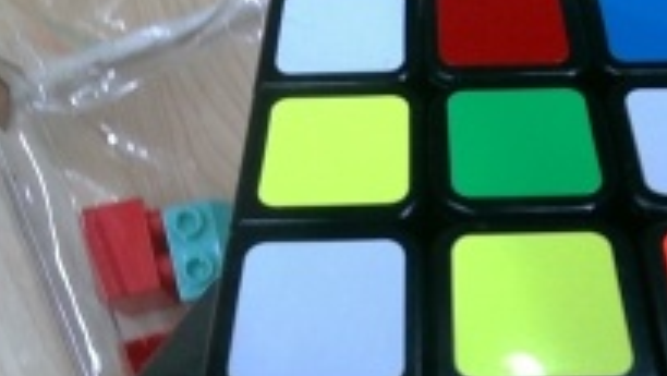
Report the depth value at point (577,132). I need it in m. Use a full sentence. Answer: The estimated depth of point (577,132) from the camera is 0.077 m.
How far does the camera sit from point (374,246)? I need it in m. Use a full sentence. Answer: The estimated depth of point (374,246) from the camera is 0.071 m.
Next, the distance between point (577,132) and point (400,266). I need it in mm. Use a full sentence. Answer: Measured in 3D, the distance from point (577,132) to point (400,266) is 26 mm.
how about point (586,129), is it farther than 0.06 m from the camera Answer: Yes.
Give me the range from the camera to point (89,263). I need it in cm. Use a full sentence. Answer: Point (89,263) is at a depth of 26.7 cm.
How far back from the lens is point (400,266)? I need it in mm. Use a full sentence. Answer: The camera sees point (400,266) at a depth of 70 mm.
